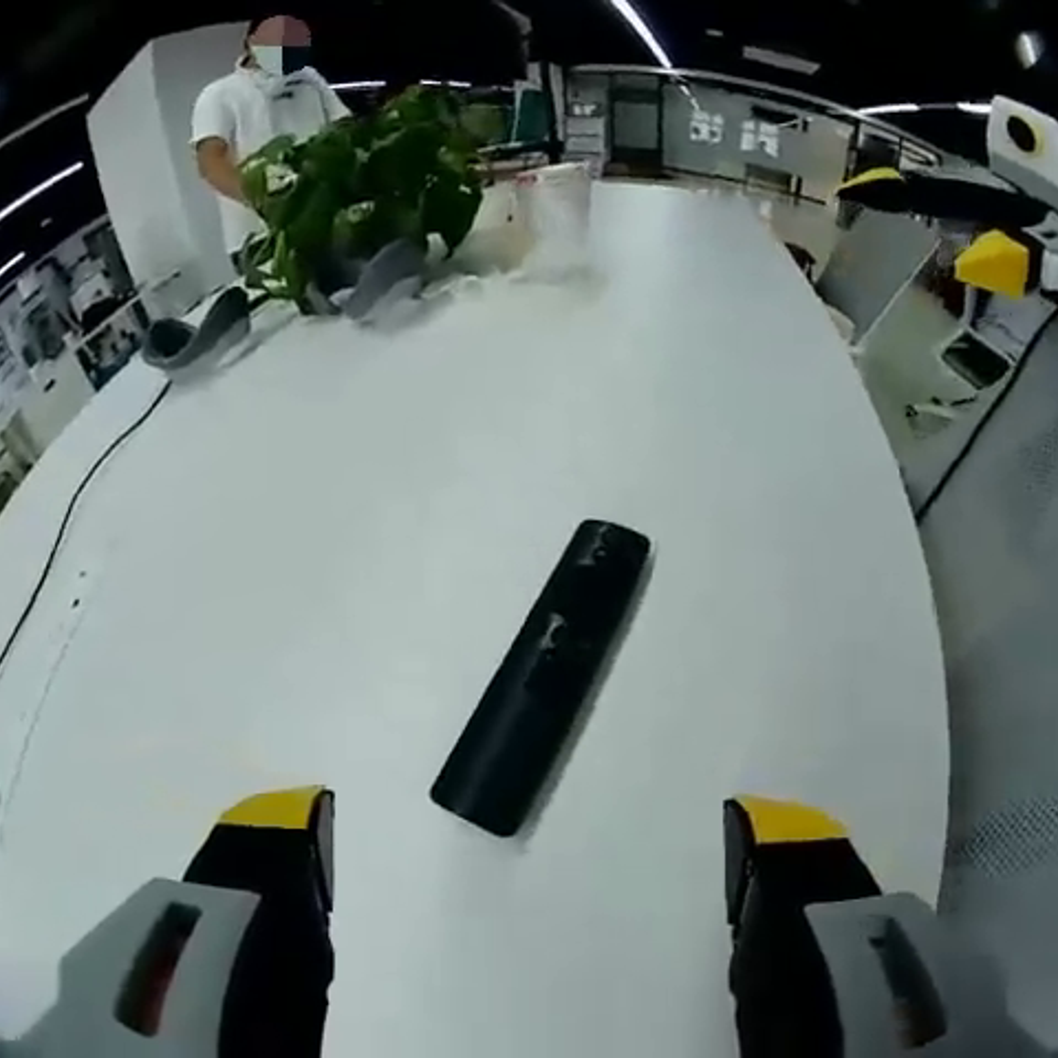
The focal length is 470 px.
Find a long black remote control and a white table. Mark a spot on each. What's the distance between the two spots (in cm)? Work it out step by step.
Long black remote control: at (545, 673), depth: about 18.4 cm
White table: at (358, 508), depth: about 26.6 cm
Offset across the image: about 13.6 cm
Depth offset = 26.6 - 18.4 = 8.2 cm
Total distance = sqrt(offset across the image^2 + depth offset^2) = sqrt(13.6^2 + 8.2^2) = 15.9 cm
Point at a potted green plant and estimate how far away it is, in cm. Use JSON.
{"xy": [358, 188], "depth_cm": 35.9}
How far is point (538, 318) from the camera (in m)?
0.396
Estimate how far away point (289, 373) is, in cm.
38.7
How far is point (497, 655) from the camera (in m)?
0.206
